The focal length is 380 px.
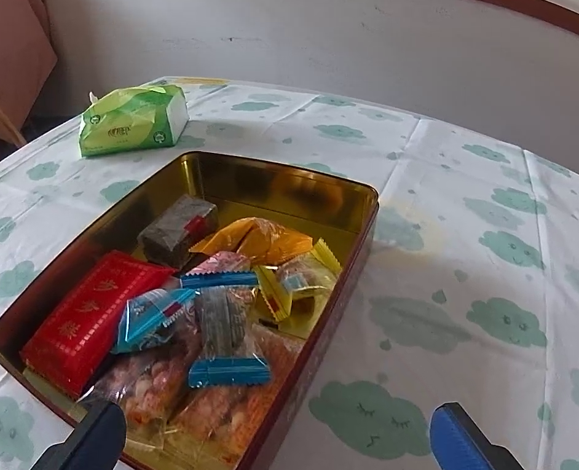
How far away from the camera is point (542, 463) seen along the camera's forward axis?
0.512 feet

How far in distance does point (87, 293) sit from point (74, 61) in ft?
7.324

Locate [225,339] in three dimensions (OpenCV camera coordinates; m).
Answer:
(-0.033, 0.053, 0.187)

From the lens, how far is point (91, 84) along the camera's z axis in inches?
72.64

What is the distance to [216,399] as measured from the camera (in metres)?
0.178

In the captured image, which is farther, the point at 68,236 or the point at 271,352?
the point at 68,236

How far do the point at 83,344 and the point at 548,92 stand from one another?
4.099 ft

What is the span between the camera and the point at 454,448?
0.084m

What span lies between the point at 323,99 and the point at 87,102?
193.6cm

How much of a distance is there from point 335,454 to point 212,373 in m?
0.078

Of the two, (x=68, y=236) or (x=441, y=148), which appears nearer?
(x=68, y=236)

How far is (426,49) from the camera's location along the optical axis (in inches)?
40.69

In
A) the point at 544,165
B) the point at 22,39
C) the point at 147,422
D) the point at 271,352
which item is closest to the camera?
the point at 147,422

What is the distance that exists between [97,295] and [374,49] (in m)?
1.180

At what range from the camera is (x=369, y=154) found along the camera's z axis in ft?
1.423

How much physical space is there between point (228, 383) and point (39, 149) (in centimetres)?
54.3

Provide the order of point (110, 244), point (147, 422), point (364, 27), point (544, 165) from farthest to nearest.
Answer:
point (364, 27) > point (544, 165) > point (110, 244) > point (147, 422)

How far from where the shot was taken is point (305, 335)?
23.5 cm

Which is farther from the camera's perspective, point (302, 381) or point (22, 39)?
point (22, 39)

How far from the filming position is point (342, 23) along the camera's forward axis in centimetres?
111.6

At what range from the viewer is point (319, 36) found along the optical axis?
3.874 ft

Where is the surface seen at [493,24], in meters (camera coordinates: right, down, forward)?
(0.596, -0.648, 0.878)

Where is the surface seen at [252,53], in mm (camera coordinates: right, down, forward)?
(-132, -706, 1335)
